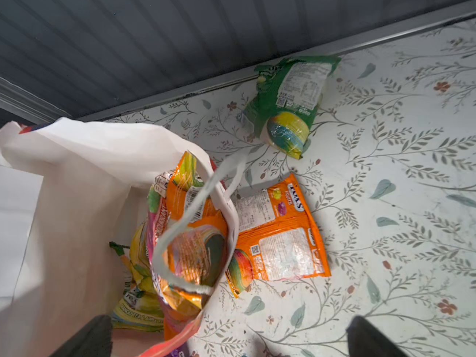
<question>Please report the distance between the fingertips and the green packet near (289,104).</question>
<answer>Around 314 mm</answer>
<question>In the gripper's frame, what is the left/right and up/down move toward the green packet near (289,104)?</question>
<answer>Right by 80 mm / up by 34 mm</answer>
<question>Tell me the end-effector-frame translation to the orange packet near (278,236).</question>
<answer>Right by 60 mm / down by 109 mm / forward by 204 mm</answer>
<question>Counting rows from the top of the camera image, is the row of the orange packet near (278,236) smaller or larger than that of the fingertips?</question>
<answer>Smaller</answer>
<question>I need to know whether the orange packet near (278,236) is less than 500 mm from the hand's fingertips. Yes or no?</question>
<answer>Yes</answer>
